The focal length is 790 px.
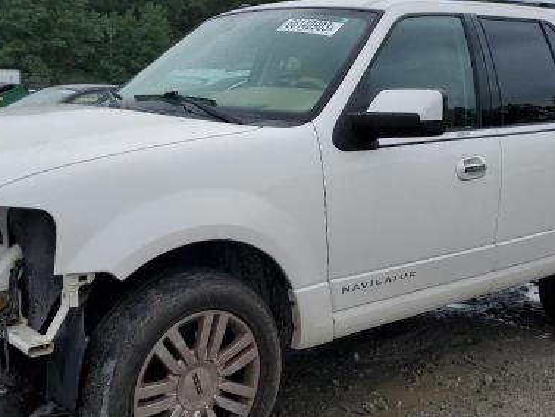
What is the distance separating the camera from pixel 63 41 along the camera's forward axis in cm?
5171

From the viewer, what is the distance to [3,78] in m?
39.2

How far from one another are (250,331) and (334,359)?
5.20 feet

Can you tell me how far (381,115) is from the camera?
3277 mm

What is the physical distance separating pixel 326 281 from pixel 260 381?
1.67 feet

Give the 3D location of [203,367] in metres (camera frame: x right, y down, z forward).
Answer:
(-0.29, 0.61, 3.01)

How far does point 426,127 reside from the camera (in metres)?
3.32

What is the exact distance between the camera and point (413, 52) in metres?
3.81

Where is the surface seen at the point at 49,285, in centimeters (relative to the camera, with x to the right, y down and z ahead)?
(-81, 27, 274)

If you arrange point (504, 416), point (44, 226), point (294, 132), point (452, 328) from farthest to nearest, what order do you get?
point (452, 328) → point (504, 416) → point (294, 132) → point (44, 226)

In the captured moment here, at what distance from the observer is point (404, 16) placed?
3.79m

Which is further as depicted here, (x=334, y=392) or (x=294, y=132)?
(x=334, y=392)

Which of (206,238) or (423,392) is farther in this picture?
(423,392)

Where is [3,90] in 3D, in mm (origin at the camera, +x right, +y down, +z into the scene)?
(-6494, -2803, 18401)

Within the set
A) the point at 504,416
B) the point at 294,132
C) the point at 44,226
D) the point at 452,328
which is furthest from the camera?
the point at 452,328

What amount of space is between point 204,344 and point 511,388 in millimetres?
2048

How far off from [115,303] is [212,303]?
0.36 m

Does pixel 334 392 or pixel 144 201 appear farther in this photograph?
pixel 334 392

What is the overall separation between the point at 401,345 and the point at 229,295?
2.13 m

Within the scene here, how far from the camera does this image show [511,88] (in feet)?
13.9

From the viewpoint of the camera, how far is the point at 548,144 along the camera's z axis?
14.2 feet

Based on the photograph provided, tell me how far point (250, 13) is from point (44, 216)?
2.06 metres

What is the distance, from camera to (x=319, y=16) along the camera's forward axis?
3.88m
